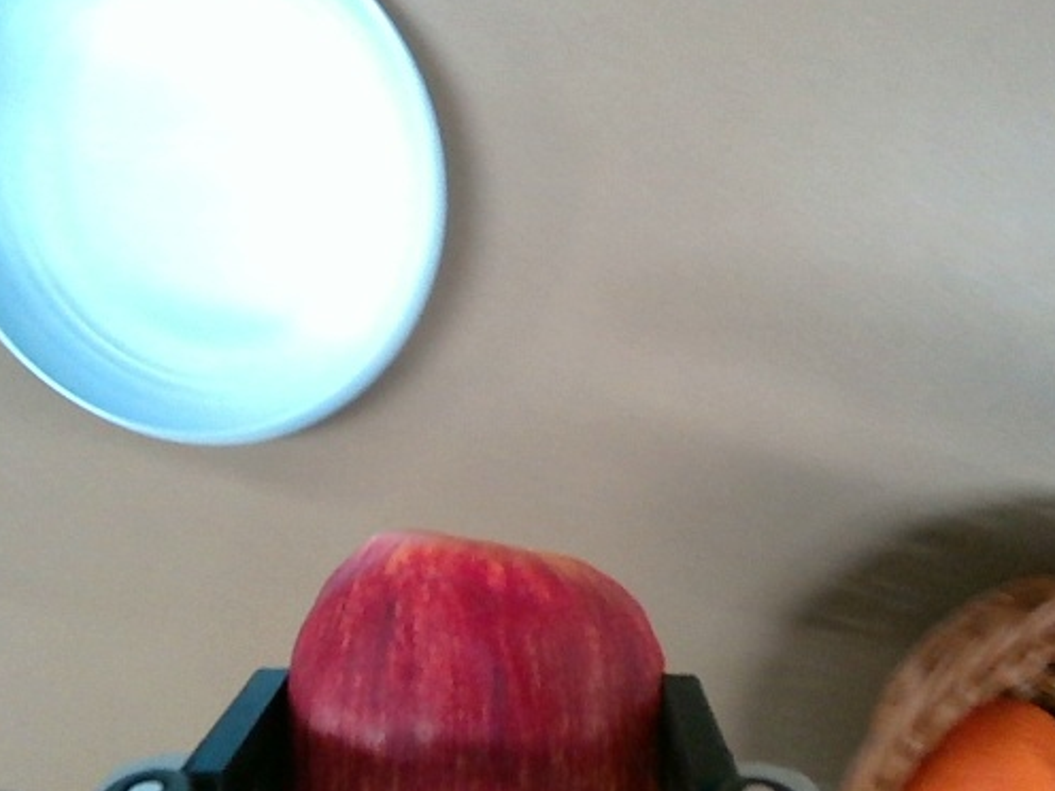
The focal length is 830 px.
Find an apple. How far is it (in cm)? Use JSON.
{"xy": [475, 681], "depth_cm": 12.7}
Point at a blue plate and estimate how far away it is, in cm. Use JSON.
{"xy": [177, 139], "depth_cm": 32.1}
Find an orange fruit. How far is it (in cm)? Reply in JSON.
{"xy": [1011, 768], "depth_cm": 29.4}
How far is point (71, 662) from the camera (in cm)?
40.2
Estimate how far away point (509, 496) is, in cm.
35.9
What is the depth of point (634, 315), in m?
0.331
